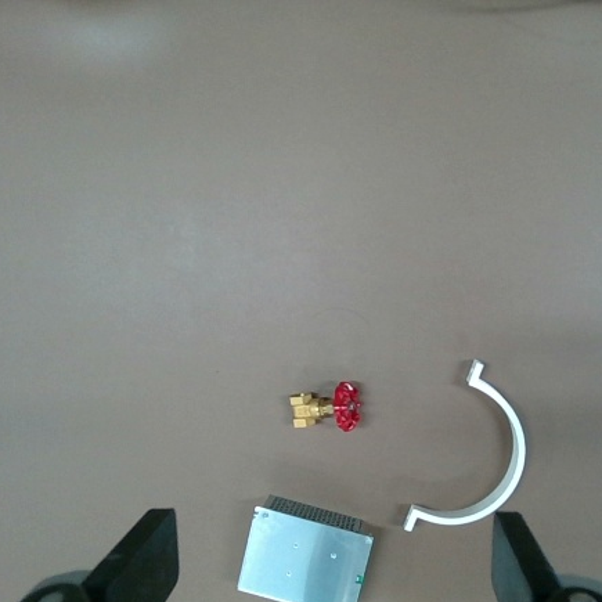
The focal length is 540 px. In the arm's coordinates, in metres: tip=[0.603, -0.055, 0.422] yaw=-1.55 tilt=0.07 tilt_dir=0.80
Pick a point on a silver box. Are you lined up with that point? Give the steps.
Silver box: at (306, 554)
Spot straight below the gripper: (378, 379)
Error right in the picture ≈ -0.080 m
Error up in the picture ≈ -0.182 m
Picture right, in the arm's axes = (cos(yaw), sin(yaw)) = (cos(-1.55), sin(-1.55)) = (0.021, -1.000)
Picture up, in the arm's axes = (-sin(yaw), cos(yaw)) = (1.000, 0.021)
Move = error right · picture right + error up · picture up = -0.080 · (0.021, -1.000) + (-0.182) · (1.000, 0.021) = (-0.184, 0.076) m
New position = tip + move = (0.603, -0.055) + (-0.184, 0.076) = (0.419, 0.021) m
Length of the move = √((-0.184)² + 0.076²) = 0.199 m
Lined up (within 0.02 m)? 0.199 ≥ 0.02, so no
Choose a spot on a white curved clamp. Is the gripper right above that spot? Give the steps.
White curved clamp: at (454, 518)
Spot straight below the gripper: (378, 379)
Error right in the picture ≈ 0.079 m
Error up in the picture ≈ -0.149 m
Picture right, in the arm's axes = (cos(yaw), sin(yaw)) = (cos(-1.55), sin(-1.55)) = (0.021, -1.000)
Picture up, in the arm's axes = (-sin(yaw), cos(yaw)) = (1.000, 0.021)
Move = error right · picture right + error up · picture up = 0.079 · (0.021, -1.000) + (-0.149) · (1.000, 0.021) = (-0.147, -0.082) m
New position = tip + move = (0.603, -0.055) + (-0.147, -0.082) = (0.456, -0.137) m
Length of the move = √((-0.147)² + (-0.082)²) = 0.168 m
Lined up (within 0.02 m)? 0.168 ≥ 0.02, so no
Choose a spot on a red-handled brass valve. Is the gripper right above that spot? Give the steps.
Red-handled brass valve: at (310, 407)
Spot straight below the gripper: (378, 379)
Error right in the picture ≈ -0.073 m
Error up in the picture ≈ -0.026 m
Picture right, in the arm's axes = (cos(yaw), sin(yaw)) = (cos(-1.55), sin(-1.55)) = (0.021, -1.000)
Picture up, in the arm's axes = (-sin(yaw), cos(yaw)) = (1.000, 0.021)
Move = error right · picture right + error up · picture up = -0.073 · (0.021, -1.000) + (-0.026) · (1.000, 0.021) = (-0.028, 0.072) m
New position = tip + move = (0.603, -0.055) + (-0.028, 0.072) = (0.575, 0.017) m
Length of the move = √((-0.028)² + 0.072²) = 0.077 m
Lined up (within 0.02 m)? 0.077 ≥ 0.02, so no
